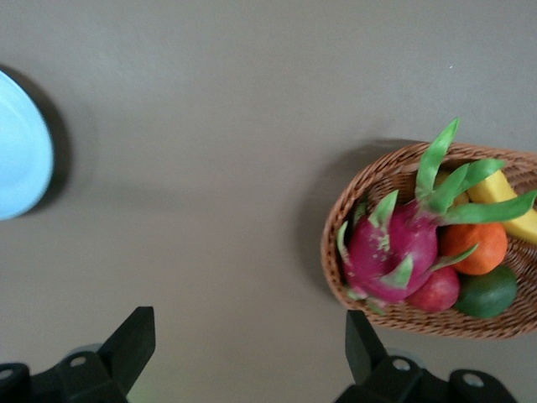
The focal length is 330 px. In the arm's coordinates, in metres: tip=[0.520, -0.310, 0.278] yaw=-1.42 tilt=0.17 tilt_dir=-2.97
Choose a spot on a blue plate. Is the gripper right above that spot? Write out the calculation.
Blue plate: pixel (27, 153)
Going straight down, the gripper lands at: (262, 198)
Offset right in the picture: about -0.296 m
Offset up in the picture: about 0.068 m
Picture right, in the arm's axes = (cos(yaw), sin(yaw)) = (cos(-1.42), sin(-1.42)) = (0.150, -0.989)
Picture up, in the arm's axes = (-sin(yaw), cos(yaw)) = (0.989, 0.150)
Move = offset right * picture right + offset up * picture up = -0.296 * (0.150, -0.989) + 0.068 * (0.989, 0.150) = (0.023, 0.303) m
New position = tip + move = (0.520, -0.310) + (0.023, 0.303) = (0.543, -0.007) m
Length of the move = sqrt(0.023^2 + 0.303^2) = 0.304 m
Lined up (within 0.02 m)? 0.304 >= 0.02, so no
